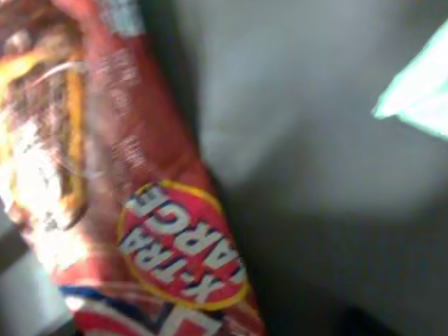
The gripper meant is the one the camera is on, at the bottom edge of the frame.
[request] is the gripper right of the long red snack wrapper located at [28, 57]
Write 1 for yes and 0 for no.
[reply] 1
